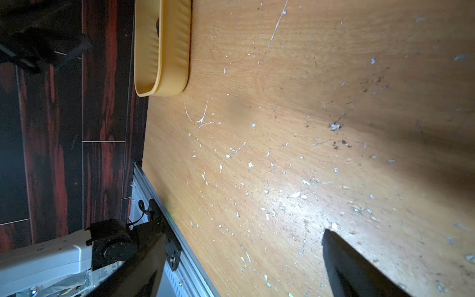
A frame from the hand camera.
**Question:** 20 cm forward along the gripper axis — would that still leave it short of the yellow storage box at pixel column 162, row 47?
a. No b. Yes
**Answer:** b.

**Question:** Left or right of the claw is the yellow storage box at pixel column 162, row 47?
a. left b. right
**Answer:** a.

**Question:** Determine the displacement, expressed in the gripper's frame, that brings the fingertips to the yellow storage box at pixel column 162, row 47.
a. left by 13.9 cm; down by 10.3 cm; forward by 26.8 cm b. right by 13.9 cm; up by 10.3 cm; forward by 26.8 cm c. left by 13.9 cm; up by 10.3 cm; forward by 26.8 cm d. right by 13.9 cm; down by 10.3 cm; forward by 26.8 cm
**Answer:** c.

